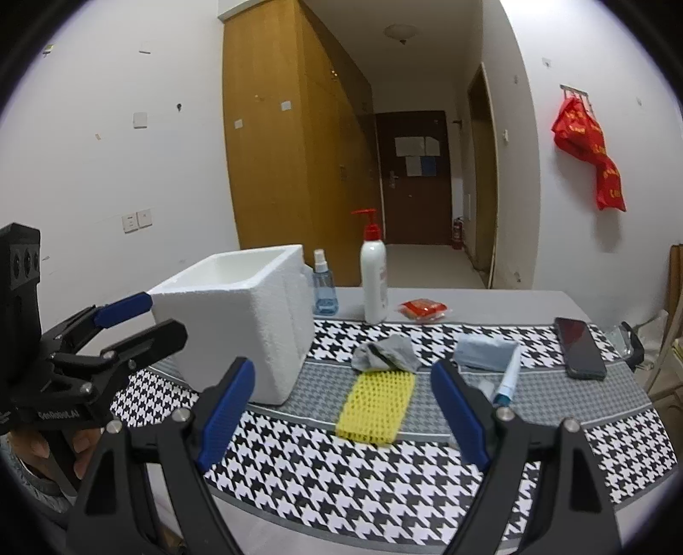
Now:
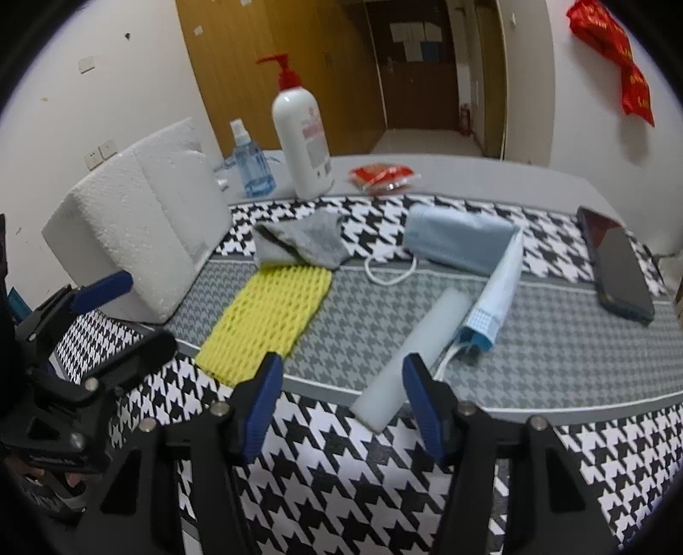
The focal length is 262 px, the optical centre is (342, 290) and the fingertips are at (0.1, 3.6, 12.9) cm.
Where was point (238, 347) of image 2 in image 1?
[371, 417]
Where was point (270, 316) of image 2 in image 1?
[386, 400]
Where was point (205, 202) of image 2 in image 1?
[306, 316]
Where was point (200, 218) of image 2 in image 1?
[304, 328]
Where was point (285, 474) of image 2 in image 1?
[418, 482]
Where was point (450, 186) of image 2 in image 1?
[470, 316]
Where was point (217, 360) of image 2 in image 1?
[359, 426]
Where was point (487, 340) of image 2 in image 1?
[508, 399]
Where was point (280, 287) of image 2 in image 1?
[385, 383]
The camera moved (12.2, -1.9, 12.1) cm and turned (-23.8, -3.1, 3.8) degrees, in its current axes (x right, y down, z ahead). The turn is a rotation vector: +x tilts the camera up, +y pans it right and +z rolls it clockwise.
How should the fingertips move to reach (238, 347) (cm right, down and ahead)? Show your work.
In image 1: (371, 417)
Lens distortion: too large to triangulate
Estimated depth ≈ 16.6 cm
Right of the camera ≈ -7.1 cm
Down from the camera ≈ 3.9 cm
From the fingertips = (right, down, depth) - fingertips = (-7.1, 3.9, 16.6) - (0.1, 3.6, 12.9) = (-7.2, 0.3, 3.7) cm
Between the fingers? no
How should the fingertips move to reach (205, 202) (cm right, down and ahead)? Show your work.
In image 1: (306, 316)
Lens distortion: too large to triangulate
Estimated depth ≈ 26.3 cm
Right of the camera ≈ -15.9 cm
Down from the camera ≈ -10.2 cm
From the fingertips = (right, down, depth) - fingertips = (-15.9, -10.2, 26.3) - (0.1, 3.6, 12.9) = (-16.0, -13.8, 13.4) cm
Between the fingers? no
